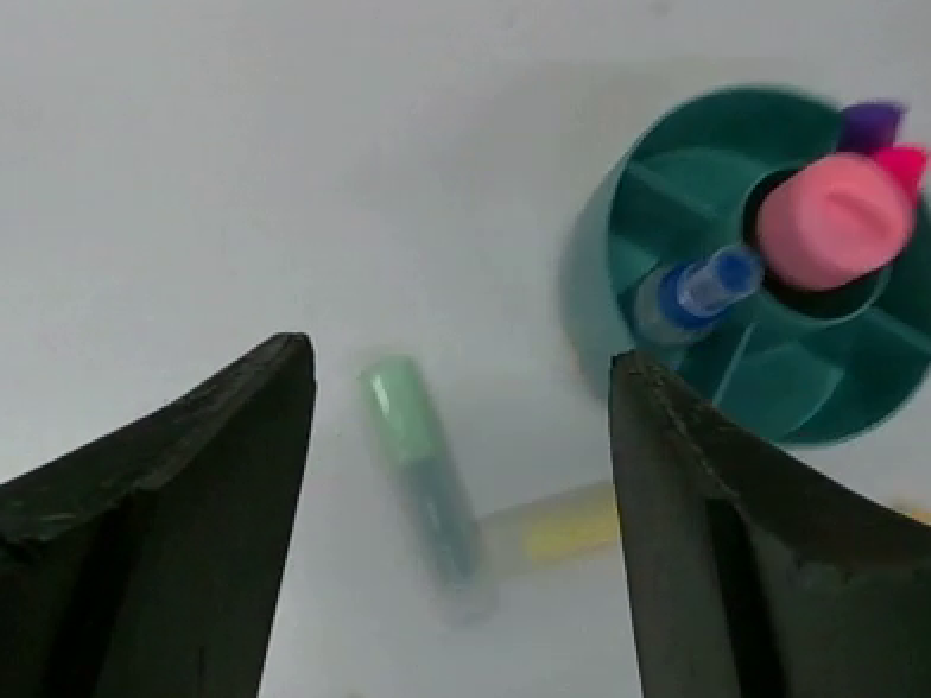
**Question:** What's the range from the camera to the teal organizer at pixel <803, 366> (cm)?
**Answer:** About 38.9 cm

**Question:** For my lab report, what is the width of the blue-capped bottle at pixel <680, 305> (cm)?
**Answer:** About 2.7 cm

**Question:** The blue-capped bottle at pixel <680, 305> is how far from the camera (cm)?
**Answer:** About 32.8 cm

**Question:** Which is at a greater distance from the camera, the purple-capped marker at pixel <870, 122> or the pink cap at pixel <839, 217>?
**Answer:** The purple-capped marker

